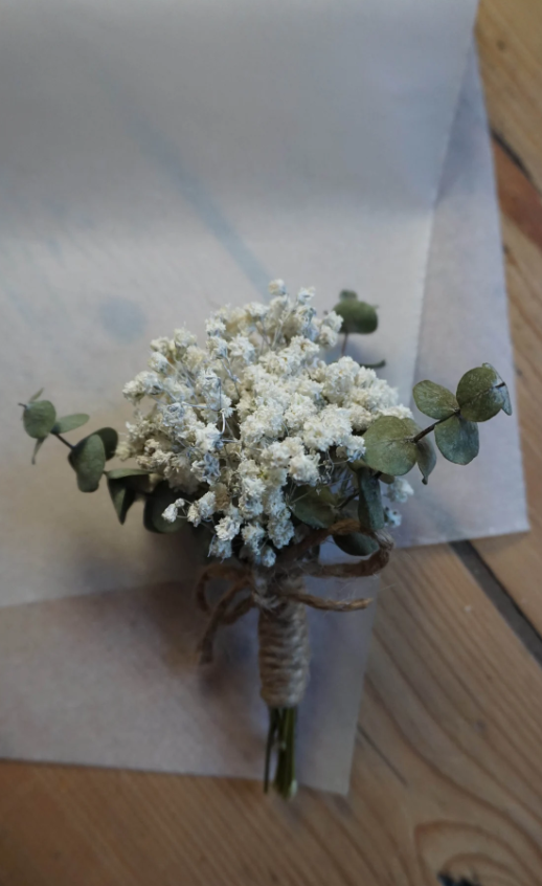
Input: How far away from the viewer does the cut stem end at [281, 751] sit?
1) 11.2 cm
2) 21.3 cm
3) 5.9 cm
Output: 2
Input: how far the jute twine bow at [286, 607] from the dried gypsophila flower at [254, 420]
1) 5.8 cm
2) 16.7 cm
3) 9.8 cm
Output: 1
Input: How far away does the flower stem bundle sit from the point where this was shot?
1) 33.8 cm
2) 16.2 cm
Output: 2
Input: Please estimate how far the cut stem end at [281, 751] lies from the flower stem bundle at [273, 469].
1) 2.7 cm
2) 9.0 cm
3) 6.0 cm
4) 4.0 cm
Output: 2
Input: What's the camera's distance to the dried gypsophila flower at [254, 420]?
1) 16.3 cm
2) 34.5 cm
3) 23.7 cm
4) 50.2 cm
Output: 1
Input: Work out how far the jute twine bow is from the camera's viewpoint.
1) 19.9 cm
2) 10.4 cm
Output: 1
